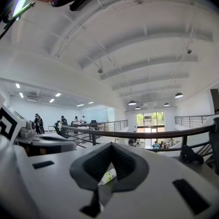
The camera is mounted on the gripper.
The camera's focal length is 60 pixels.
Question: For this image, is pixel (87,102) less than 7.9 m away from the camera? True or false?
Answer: True

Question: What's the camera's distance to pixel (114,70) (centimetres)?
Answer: 334.1 cm, roughly.

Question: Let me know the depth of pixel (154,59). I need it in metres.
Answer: Around 2.298 m.

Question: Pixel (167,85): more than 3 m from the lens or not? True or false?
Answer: True

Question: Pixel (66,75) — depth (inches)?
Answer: Around 84.0 in.

